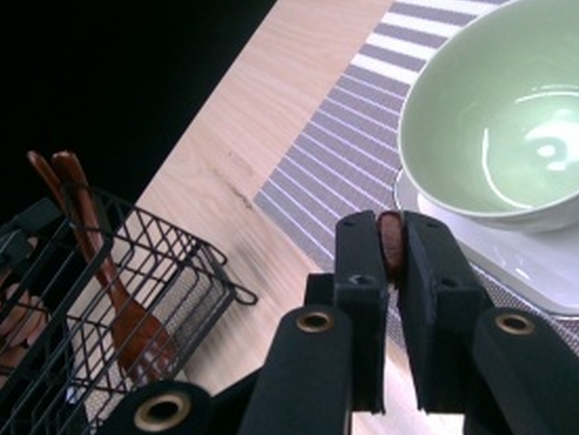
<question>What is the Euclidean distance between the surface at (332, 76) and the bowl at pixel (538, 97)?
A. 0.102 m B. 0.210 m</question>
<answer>B</answer>
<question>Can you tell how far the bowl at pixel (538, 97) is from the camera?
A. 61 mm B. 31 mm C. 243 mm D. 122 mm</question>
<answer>C</answer>
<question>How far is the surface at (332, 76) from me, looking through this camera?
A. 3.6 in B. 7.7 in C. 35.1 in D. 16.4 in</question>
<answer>D</answer>
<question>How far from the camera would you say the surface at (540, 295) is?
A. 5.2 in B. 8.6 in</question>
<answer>B</answer>
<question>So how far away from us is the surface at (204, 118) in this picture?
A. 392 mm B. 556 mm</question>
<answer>B</answer>
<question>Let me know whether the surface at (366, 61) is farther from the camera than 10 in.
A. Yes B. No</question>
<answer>A</answer>
